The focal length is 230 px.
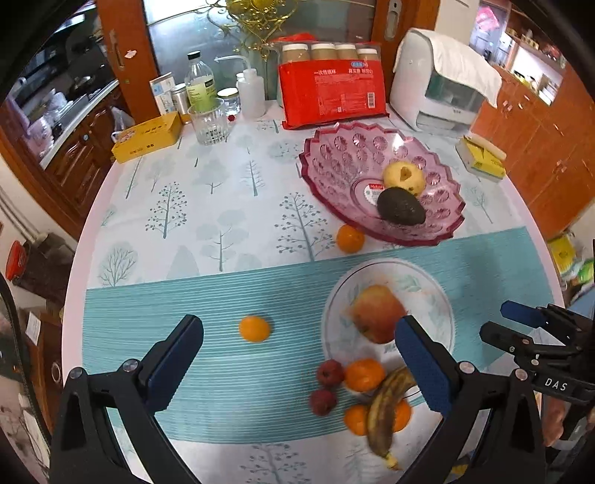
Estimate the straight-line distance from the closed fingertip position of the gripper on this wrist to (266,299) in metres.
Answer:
0.166

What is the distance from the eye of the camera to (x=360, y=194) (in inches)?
14.73

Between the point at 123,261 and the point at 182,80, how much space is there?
0.506 m

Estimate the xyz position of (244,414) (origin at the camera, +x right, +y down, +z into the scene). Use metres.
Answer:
(-0.062, 0.195, 0.219)

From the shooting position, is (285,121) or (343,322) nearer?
(343,322)

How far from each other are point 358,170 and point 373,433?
1.331ft

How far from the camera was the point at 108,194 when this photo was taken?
0.383 metres

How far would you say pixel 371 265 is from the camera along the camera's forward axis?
0.316 meters

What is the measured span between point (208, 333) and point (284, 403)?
0.424ft

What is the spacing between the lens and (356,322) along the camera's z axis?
245 mm

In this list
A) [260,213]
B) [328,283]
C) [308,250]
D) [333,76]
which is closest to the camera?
[328,283]

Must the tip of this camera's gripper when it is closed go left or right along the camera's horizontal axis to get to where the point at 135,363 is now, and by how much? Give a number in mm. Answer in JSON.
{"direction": "left", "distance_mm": 61}

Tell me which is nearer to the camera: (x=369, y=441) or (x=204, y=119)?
(x=369, y=441)

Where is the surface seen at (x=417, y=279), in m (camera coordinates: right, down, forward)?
(0.180, 0.040, 0.306)

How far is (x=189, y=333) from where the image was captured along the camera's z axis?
3.67 inches

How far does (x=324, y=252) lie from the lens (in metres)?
0.323

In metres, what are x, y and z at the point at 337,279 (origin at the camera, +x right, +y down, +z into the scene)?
(0.057, 0.036, 0.305)

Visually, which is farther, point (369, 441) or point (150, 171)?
point (150, 171)

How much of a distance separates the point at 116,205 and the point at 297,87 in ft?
1.479

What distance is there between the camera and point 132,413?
0.041 metres

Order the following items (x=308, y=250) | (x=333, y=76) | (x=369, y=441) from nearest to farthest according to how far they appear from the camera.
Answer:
(x=369, y=441)
(x=308, y=250)
(x=333, y=76)

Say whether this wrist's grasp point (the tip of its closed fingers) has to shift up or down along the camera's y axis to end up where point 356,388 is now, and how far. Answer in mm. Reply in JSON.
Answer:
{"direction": "down", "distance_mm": 112}

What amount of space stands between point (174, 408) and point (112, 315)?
17.4 centimetres

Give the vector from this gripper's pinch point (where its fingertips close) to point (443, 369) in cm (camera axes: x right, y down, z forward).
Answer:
(5.4, 0.8, -6.8)

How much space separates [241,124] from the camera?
481mm

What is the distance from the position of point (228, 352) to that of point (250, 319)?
5.6 cm

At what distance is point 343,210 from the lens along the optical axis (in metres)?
0.319
